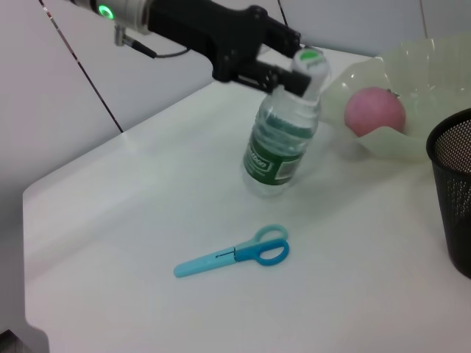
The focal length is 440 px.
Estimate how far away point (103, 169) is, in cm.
74.9
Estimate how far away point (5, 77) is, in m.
0.723
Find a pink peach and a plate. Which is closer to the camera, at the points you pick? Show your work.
Pink peach: pixel (376, 111), depth ≈ 46.9 cm
Plate: pixel (423, 65), depth ≈ 54.9 cm
Compare the depths: 46.9 < 54.9
Closer: pink peach
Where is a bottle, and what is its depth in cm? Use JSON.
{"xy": [283, 147], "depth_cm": 41.0}
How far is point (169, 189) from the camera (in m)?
0.611
